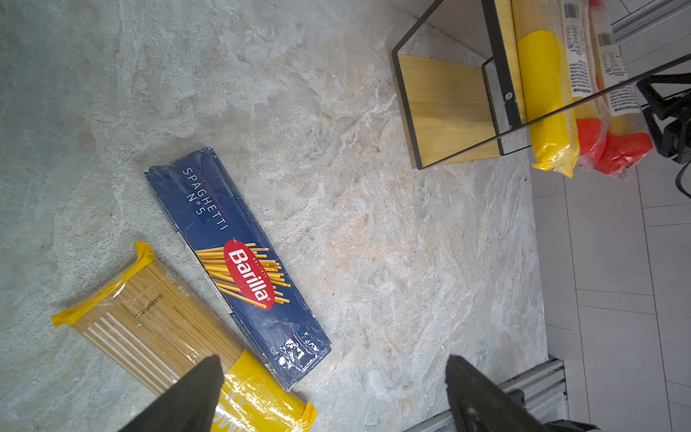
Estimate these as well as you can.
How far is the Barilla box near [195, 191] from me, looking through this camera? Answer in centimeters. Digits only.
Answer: 25.5
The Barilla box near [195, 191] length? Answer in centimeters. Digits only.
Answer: 26.9
